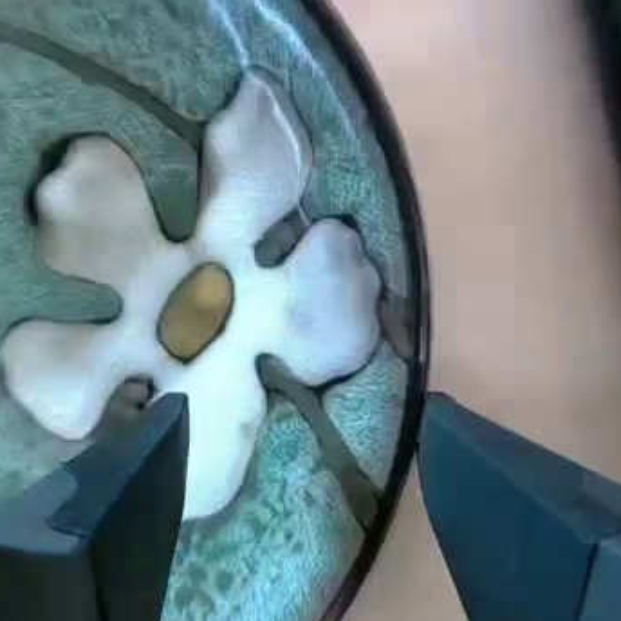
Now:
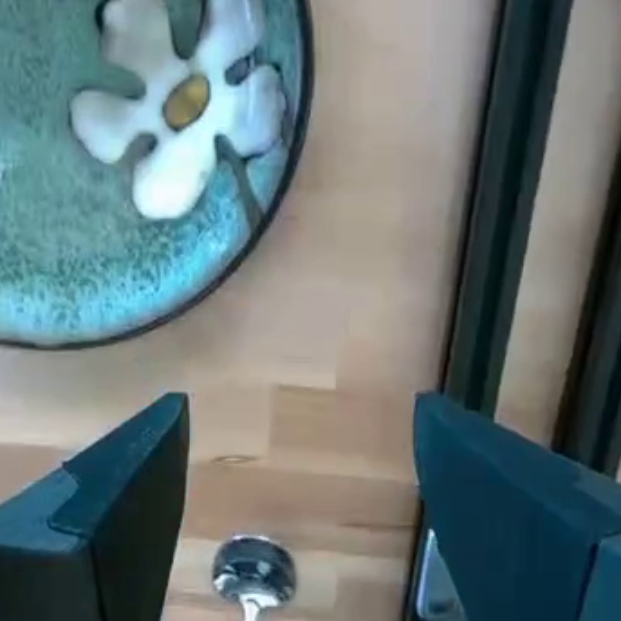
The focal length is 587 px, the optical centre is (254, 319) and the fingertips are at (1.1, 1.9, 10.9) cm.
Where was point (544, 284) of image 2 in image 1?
out of view
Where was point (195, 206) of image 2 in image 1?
[241, 489]
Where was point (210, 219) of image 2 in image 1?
[274, 510]
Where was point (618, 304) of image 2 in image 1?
out of view
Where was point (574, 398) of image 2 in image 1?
out of view
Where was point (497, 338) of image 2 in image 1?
out of view
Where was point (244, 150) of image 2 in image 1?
[315, 374]
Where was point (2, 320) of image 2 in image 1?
out of view
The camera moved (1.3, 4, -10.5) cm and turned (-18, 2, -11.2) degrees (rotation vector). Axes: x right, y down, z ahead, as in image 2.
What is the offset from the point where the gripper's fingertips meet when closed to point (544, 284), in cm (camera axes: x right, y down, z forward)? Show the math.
In image 1: out of view, so can't triangulate
Estimated depth ≈ 23.9 cm
Right of the camera = (x - centre x) * depth / focal length = (544 - 254) * 23.9 / 587 = 11.8 cm
Down from the camera = (y - centre y) * depth / focal length = (284 - 319) * 23.9 / 587 = -1.4 cm
From the fingertips = (right, down, depth) - fingertips = (11.8, -1.4, 23.9) - (1.1, 1.9, 10.9) = (10.7, -3.3, 13.0) cm
Between the fingers? no
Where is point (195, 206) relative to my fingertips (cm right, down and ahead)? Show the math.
In image 1: (241, 489)
Lens distortion: small
Without the rotation = (241, 489) rotated by (18, -2, 11.2) degrees = (207, 294)
Shift in y = 294 - 206 = 88 px
Pixels from centre = 294 - 319 = -25 px
Depth = (focal length * move down - pixels from centre * move ahead) / shift = (587 * 4 - (-25) * (-10.5)) / 88 = (2348 - 262.5) / 88 = 2085.5 / 88 = 23.7 cm
Right of the camera = (x - centre x) * depth / focal length = (195 - 254) * 23.7 / 587 = -2.4 cm
Down from the camera = (y - centre y) * depth / focal length = (206 - 319) * 23.7 / 587 = -4.6 cm
From the fingertips = (right, down, depth) - fingertips = (-2.4, -4.6, 23.7) - (1.1, 1.9, 10.9) = (-3.5, -6.5, 12.8) cm
Between the fingers? no
